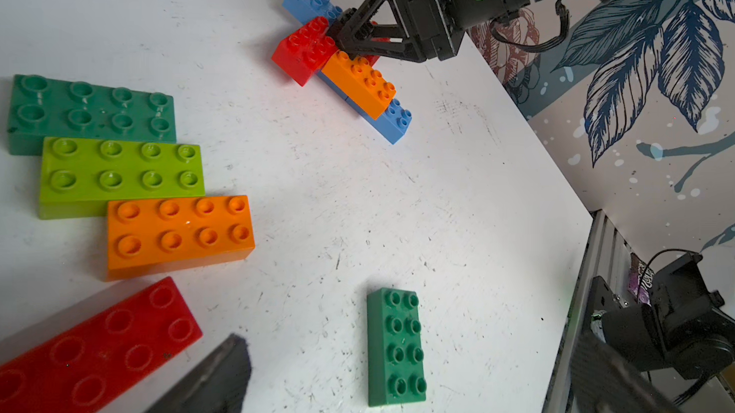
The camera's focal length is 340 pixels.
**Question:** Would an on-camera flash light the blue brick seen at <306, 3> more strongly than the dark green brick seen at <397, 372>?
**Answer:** no

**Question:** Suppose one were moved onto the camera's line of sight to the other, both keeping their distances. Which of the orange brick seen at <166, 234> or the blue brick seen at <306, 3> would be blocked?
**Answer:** the blue brick

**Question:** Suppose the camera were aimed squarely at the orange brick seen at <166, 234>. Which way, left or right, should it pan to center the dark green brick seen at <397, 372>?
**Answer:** right

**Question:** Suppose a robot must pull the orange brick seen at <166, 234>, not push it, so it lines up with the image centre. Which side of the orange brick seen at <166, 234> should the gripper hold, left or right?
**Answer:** right

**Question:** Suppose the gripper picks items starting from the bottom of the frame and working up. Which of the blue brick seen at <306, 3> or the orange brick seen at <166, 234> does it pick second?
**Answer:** the blue brick

